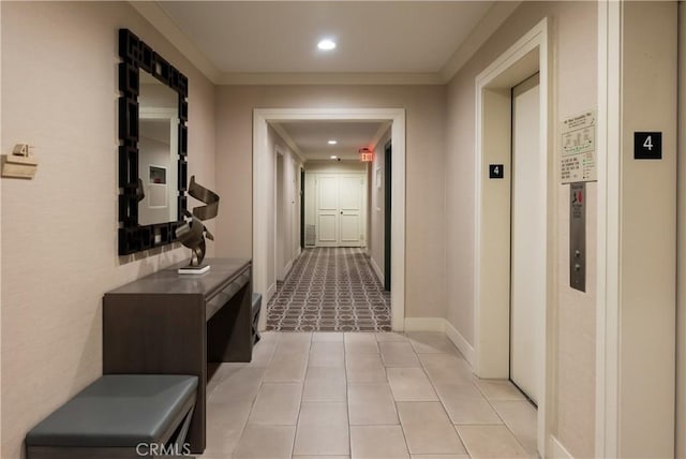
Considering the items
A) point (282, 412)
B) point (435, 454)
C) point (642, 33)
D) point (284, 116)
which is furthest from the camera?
point (284, 116)

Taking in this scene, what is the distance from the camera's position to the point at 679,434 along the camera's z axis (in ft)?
5.00

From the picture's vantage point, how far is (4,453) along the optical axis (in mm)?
1447

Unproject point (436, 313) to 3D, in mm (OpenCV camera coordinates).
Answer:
(924, 829, 4133)

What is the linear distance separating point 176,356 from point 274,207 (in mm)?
3905

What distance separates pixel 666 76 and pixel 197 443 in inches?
100

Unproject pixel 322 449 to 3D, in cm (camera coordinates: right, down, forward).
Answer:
(-11, 111, 212)

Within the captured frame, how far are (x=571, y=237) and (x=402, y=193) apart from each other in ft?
7.54

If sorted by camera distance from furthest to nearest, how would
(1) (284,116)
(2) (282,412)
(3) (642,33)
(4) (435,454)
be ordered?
1. (1) (284,116)
2. (2) (282,412)
3. (4) (435,454)
4. (3) (642,33)

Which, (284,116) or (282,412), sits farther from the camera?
(284,116)

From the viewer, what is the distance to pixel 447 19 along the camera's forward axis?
2840 mm

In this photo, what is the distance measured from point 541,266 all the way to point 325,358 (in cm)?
194

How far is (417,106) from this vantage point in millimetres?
4059

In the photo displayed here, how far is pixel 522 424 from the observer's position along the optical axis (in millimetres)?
2377

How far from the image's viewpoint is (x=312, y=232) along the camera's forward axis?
38.4 feet

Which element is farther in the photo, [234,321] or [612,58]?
[234,321]

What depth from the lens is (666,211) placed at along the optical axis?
153 cm

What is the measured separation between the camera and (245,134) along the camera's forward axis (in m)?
4.06

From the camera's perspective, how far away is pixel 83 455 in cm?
147

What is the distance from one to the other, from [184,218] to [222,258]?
433 mm

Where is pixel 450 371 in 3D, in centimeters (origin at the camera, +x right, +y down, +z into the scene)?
(81, 106, 315)

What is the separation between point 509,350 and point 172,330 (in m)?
2.28

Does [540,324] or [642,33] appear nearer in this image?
[642,33]
